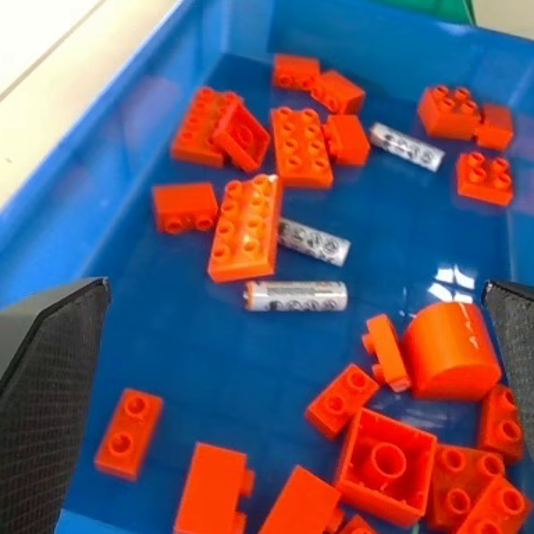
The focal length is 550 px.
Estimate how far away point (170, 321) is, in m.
0.243
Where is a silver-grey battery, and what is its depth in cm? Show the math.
Position in the image: (384, 138)
Edge pixels: (369, 131), (441, 162)
Apparent span = √((441 - 369)² + (162 - 131)²) = 78 px
True span ≈ 4.6 cm
Depth = focal length × true span / apparent span = 550 × 4.6 / 78 = 32.4 cm
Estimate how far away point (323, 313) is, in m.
0.257
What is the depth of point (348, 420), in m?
0.216
